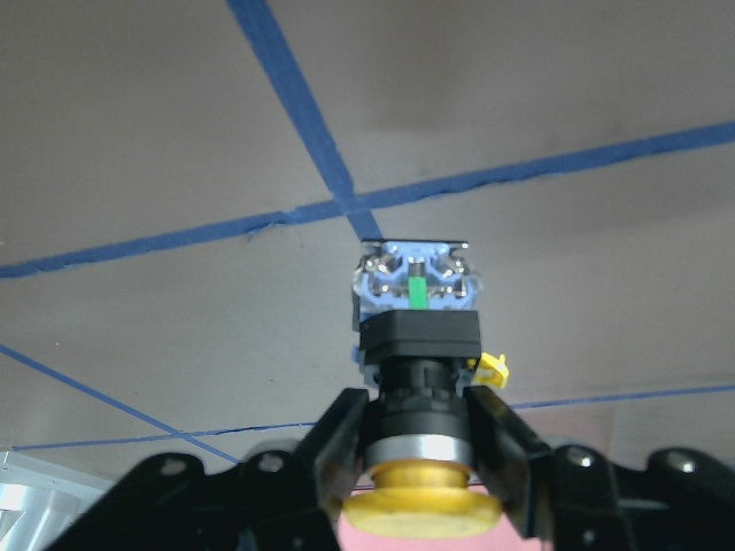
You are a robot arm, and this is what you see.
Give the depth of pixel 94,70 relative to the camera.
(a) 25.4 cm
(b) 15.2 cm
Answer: b
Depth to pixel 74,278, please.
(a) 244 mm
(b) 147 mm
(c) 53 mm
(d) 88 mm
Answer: a
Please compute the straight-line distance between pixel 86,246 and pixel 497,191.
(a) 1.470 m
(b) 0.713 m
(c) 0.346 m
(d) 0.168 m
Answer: d
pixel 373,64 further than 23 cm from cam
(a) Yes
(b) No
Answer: b
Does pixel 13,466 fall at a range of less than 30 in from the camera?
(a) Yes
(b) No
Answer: a
